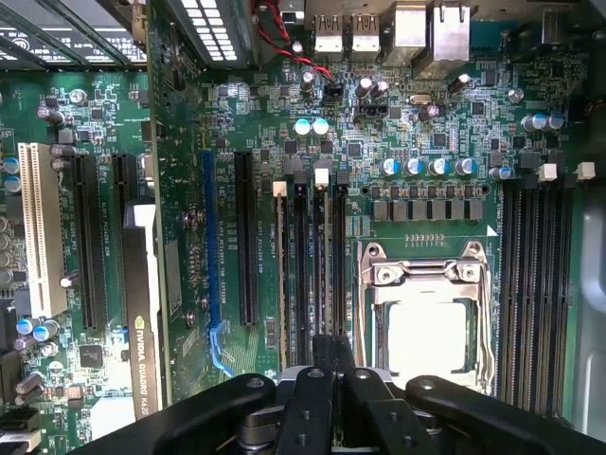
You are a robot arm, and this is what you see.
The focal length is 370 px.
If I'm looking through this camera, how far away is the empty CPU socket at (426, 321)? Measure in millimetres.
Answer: 201 mm
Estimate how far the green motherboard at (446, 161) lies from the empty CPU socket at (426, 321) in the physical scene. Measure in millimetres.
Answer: 86 mm
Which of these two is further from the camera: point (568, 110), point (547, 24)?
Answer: Point (568, 110)
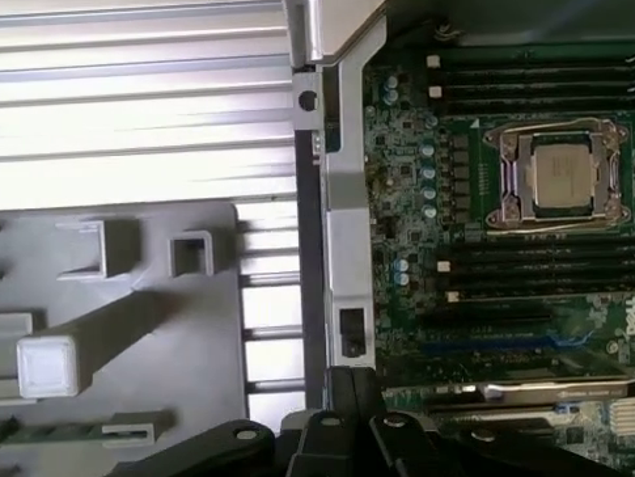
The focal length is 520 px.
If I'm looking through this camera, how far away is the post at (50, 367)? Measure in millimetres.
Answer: 231 mm
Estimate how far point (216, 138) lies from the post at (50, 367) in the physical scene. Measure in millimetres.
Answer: 198 mm
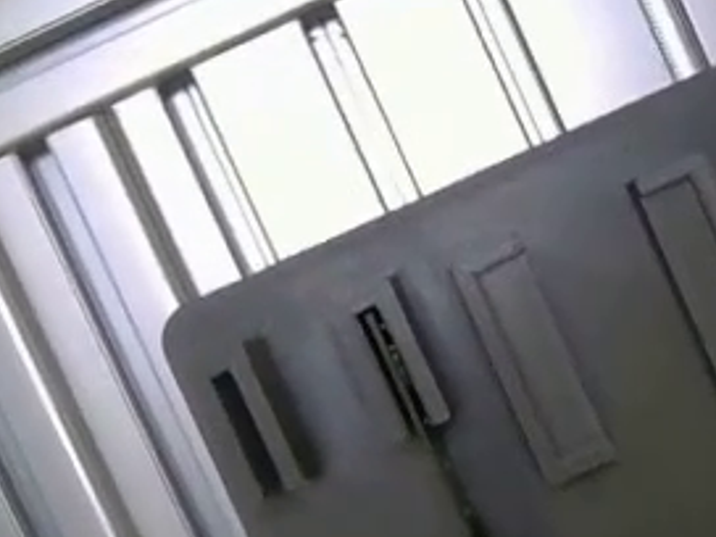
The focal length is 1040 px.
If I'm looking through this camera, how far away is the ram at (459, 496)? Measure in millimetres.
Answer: 249 mm
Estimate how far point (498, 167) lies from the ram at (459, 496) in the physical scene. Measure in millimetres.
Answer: 81 mm
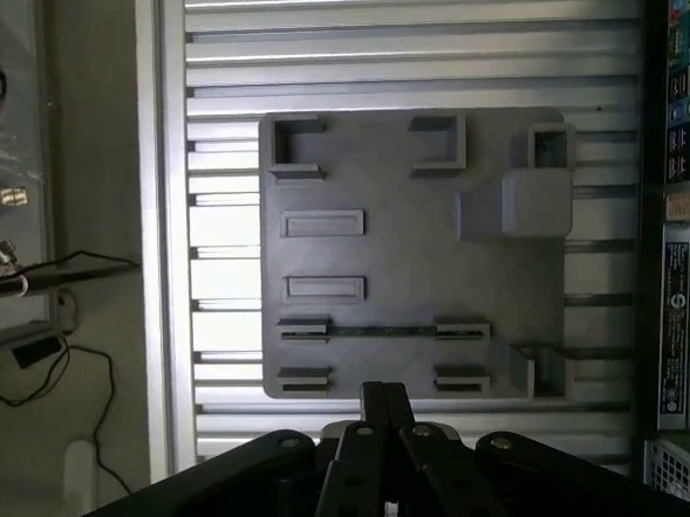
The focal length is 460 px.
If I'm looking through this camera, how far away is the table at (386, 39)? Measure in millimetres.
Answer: 332 mm
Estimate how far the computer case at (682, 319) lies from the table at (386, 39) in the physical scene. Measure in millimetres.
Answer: 285 mm
